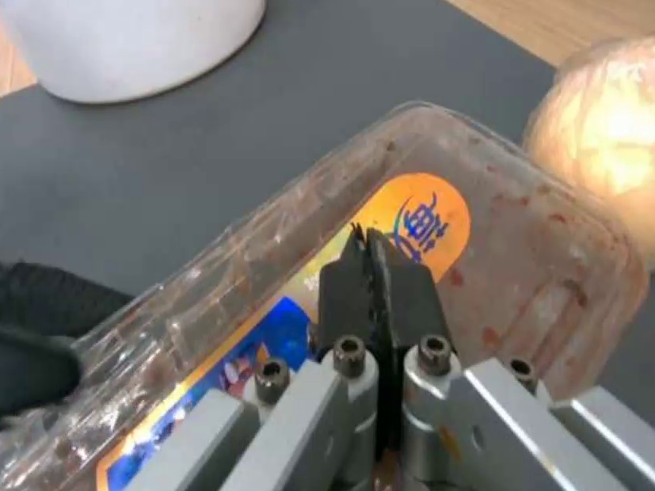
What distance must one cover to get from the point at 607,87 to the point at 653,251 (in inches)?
2.05

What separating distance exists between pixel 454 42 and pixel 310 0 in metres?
0.128

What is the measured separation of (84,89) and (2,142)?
0.059m

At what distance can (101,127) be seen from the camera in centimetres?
25.5

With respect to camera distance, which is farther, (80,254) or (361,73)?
(361,73)

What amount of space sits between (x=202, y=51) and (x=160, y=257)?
135 mm

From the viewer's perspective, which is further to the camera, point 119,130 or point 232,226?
point 119,130

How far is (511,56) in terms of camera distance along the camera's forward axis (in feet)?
0.808

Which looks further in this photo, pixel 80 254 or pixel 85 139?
pixel 85 139

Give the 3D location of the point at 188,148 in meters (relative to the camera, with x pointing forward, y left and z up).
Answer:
(0.232, 0.083, 0.043)

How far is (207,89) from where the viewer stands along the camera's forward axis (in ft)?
0.872

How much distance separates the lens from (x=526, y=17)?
0.895 feet

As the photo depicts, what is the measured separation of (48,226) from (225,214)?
99 millimetres

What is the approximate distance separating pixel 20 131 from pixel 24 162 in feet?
0.111

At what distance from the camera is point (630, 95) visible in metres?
0.139

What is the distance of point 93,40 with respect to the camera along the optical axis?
24.2cm

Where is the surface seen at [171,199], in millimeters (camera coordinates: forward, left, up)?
(209, 84, 18)

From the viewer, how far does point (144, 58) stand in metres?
0.254

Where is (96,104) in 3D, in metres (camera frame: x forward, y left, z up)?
(0.272, 0.162, 0.074)

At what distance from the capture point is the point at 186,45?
0.262 m

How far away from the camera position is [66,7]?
9.00 inches
